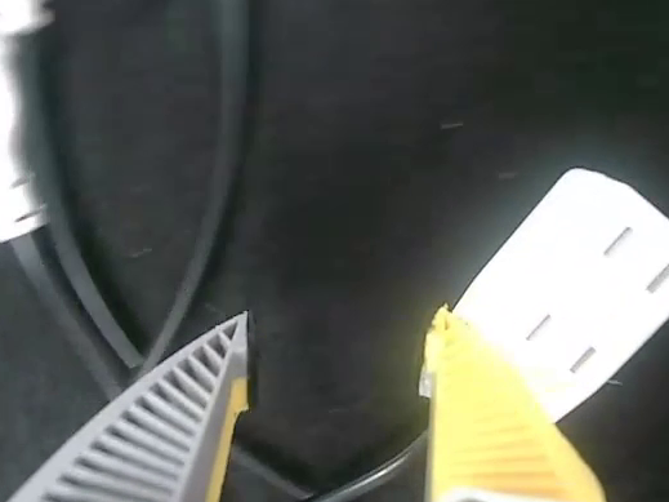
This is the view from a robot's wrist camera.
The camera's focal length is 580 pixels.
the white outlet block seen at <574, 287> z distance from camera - 130 millimeters
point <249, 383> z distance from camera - 118 millimeters
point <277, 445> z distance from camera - 144 millimeters
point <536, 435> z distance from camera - 94 millimeters
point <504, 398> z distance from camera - 102 millimeters
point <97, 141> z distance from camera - 123 millimeters
